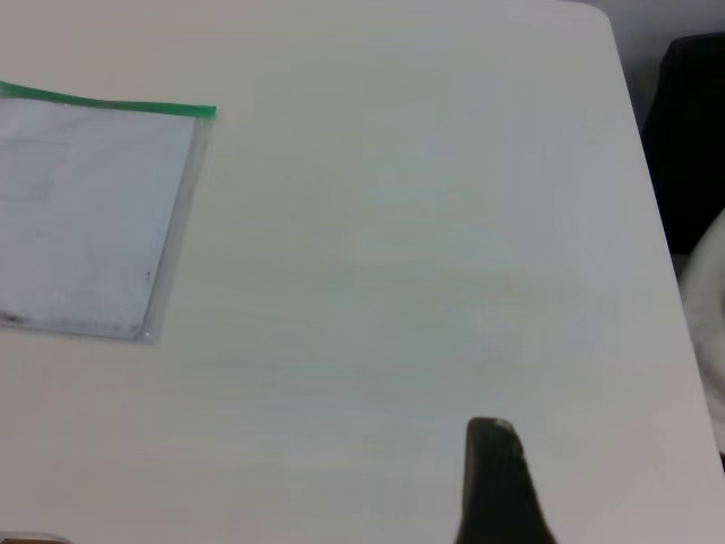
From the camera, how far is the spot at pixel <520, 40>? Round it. Approximately 71 cm.
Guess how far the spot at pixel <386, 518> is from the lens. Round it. Its depth is about 45 cm.
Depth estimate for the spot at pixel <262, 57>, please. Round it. The camera is 67 cm from the spot at pixel <262, 57>.
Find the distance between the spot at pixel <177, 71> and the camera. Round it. Its depth is about 65 cm.
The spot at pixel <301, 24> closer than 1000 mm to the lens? Yes.
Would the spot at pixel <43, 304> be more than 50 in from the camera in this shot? No.
